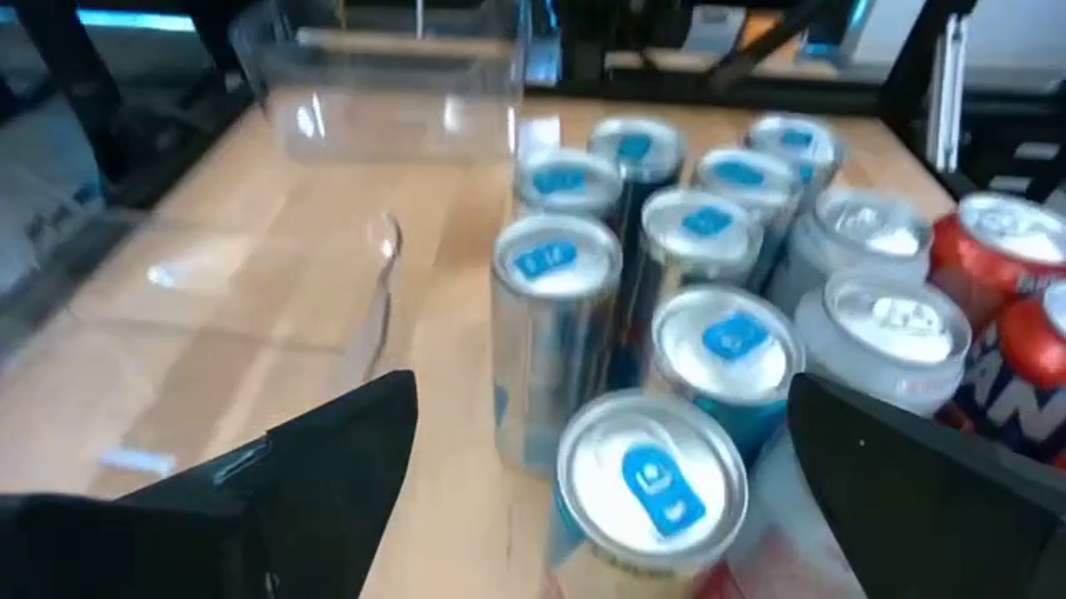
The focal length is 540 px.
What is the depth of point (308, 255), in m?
0.410
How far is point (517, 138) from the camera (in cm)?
52.1
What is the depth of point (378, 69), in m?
0.640
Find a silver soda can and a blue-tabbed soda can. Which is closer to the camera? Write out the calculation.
Silver soda can: at (863, 232), depth ~ 25.4 cm
Blue-tabbed soda can: at (702, 233), depth ~ 23.0 cm
Compare the depths: 23.0 < 25.4
Closer to the camera: blue-tabbed soda can
